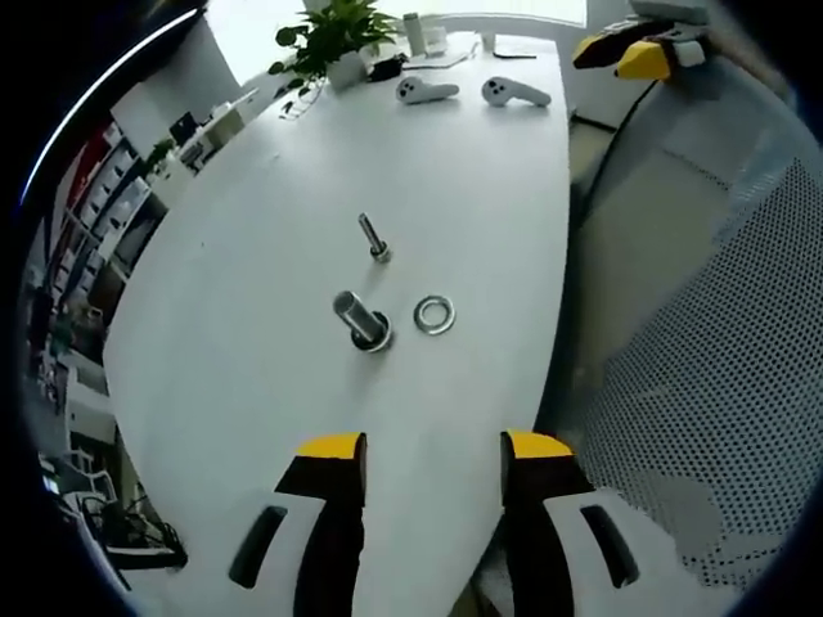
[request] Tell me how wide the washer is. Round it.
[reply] Something like 0.04 m.
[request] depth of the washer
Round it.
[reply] Estimated at 0.23 m.
